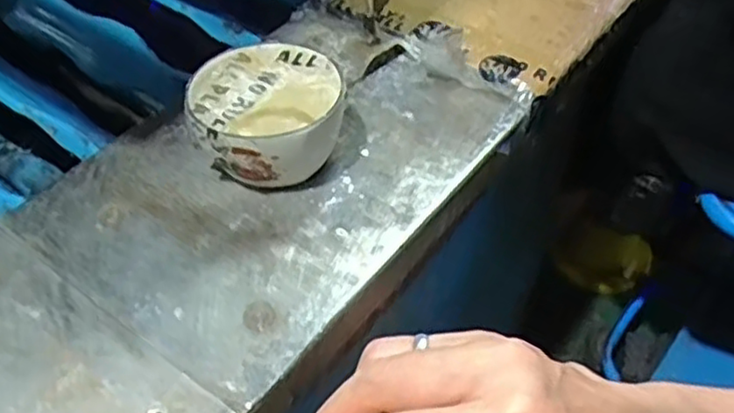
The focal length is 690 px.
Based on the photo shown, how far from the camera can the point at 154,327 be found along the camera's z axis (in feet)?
1.366

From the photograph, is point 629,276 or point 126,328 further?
point 629,276

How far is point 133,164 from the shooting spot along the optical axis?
517 millimetres

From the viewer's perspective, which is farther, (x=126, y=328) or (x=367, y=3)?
(x=367, y=3)

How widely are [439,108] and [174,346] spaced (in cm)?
27.3

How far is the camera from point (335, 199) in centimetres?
48.2

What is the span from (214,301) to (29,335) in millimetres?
112

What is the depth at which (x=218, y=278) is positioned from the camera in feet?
1.442

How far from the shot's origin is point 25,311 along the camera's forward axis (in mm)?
429

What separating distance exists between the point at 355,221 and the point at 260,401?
0.455ft

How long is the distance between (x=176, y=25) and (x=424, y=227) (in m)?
0.453

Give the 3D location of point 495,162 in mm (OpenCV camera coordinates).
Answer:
(97, -34, 524)

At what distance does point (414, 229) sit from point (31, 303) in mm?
248

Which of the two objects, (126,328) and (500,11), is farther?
(500,11)

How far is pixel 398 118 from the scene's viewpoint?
1.774 ft

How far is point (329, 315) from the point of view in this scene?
41.8 centimetres

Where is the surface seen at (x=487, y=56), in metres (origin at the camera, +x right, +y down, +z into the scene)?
(0.101, -0.126, 0.581)

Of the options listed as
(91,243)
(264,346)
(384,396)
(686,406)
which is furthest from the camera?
(91,243)

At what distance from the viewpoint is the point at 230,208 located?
482 mm

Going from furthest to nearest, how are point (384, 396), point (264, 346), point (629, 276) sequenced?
point (629, 276) → point (264, 346) → point (384, 396)

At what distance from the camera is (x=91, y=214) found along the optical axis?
484 millimetres

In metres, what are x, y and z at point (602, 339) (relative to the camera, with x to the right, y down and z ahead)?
(0.369, 0.209, 1.083)

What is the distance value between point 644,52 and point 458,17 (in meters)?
0.187
